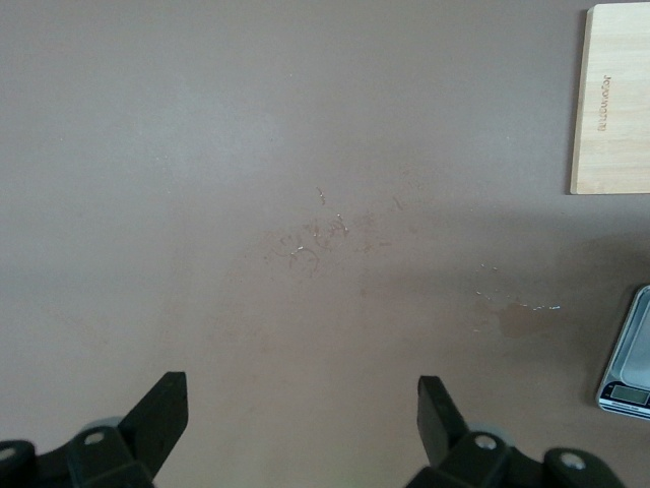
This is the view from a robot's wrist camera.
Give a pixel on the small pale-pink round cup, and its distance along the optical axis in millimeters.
No small pale-pink round cup in this image.

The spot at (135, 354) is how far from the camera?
~622 millimetres.

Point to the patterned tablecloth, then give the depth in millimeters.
Not found.

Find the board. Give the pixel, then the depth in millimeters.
(615, 103), 521 millimetres

